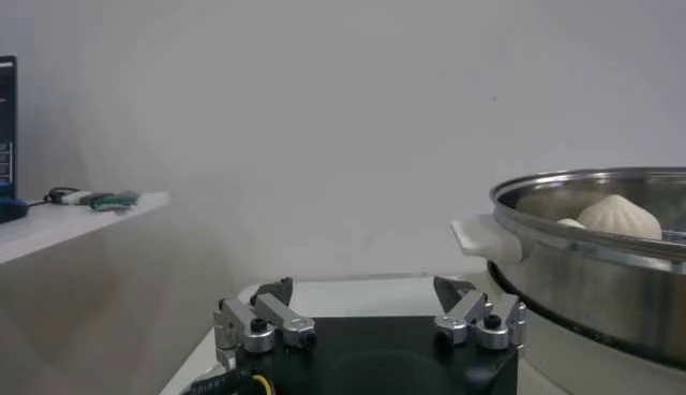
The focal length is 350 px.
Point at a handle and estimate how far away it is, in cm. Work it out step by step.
Pixel: (487, 240)
Edges: (457, 239), (518, 239)
Size in pixels = 518 - 457 = 61 px
Real size ≈ 4.8 cm
Depth = focal length · real size / size in pixels = 350 · 4.8 / 61 = 27.5 cm
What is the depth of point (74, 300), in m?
0.767
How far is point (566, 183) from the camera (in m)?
0.409
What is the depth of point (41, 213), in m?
0.493
